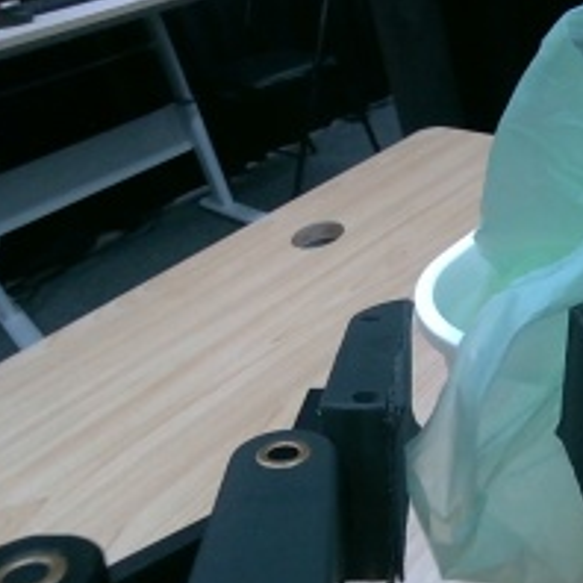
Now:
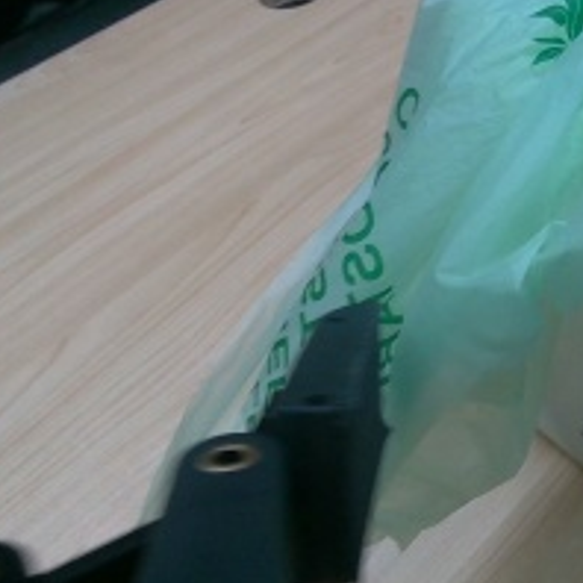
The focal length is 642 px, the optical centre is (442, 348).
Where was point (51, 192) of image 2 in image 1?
[116, 404]
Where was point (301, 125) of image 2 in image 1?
[322, 341]
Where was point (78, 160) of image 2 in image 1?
[139, 376]
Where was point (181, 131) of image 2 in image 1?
[224, 349]
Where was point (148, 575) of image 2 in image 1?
on the gripper
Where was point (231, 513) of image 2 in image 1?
on the gripper
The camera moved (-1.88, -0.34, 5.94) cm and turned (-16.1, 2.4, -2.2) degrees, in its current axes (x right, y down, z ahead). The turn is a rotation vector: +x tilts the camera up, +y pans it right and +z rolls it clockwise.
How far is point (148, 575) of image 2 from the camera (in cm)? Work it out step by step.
In image 1: it moves with the camera, so can't triangulate
Estimated depth ≈ 5.6 cm
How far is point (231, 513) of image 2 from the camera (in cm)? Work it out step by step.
In image 1: it moves with the camera, so can't triangulate
Estimated depth ≈ 6.4 cm
